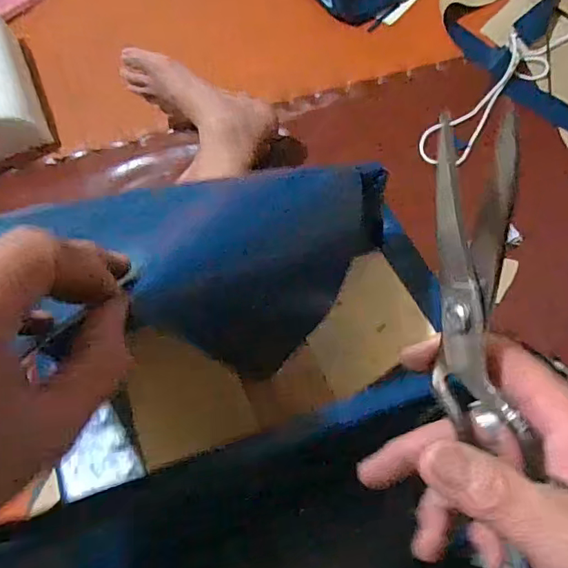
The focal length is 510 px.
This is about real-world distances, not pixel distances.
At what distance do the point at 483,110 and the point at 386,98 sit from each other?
0.164 meters

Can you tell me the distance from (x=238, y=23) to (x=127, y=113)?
0.844 feet

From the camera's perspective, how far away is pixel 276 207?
37.5 centimetres

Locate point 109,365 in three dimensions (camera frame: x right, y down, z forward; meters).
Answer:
(-0.069, 0.035, 0.224)

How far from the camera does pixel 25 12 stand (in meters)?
0.994

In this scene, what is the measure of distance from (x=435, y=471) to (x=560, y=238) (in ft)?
2.228

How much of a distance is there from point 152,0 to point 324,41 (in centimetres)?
32.9

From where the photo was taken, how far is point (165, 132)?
904mm

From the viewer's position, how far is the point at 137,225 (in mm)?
338

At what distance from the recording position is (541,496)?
17.3 cm

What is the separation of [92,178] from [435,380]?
83.9 centimetres

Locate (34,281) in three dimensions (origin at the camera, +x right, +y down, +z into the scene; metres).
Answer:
(-0.081, 0.000, 0.189)

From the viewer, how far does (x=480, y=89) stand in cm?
83.5

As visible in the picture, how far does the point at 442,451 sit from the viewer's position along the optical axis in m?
0.183

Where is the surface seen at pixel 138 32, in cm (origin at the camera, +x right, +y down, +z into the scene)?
(-24.2, -44.0, 98.1)

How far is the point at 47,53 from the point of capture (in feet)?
3.172

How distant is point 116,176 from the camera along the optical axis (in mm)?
888
